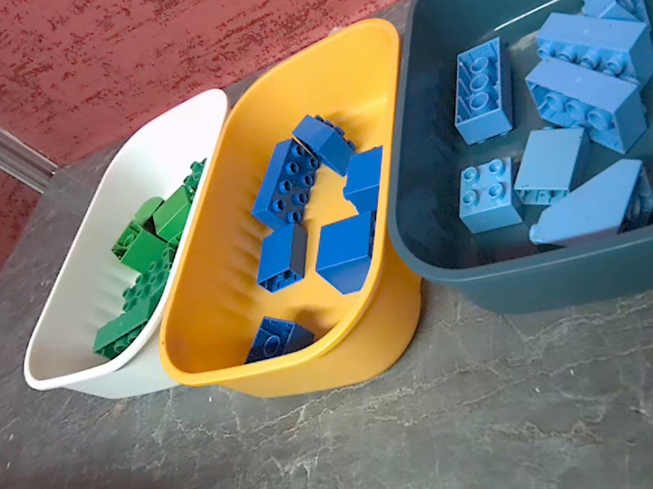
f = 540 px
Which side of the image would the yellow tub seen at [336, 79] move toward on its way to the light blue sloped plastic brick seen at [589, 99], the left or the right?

Right

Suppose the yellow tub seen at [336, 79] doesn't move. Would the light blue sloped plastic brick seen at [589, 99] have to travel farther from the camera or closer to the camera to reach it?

Farther

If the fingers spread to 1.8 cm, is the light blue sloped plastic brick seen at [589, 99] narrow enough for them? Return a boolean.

False

